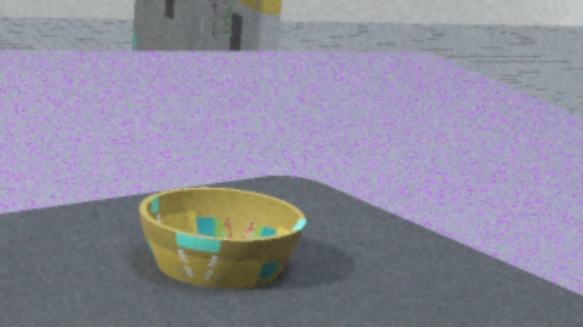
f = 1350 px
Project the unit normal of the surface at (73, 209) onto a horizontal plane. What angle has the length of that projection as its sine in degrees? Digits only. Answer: 1
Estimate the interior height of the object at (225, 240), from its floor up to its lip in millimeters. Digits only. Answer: 16
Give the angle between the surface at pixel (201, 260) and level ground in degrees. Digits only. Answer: 70
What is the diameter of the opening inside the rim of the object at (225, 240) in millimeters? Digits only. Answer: 51
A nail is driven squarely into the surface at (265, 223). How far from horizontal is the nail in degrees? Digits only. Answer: 20
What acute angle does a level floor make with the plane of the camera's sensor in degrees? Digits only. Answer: 74
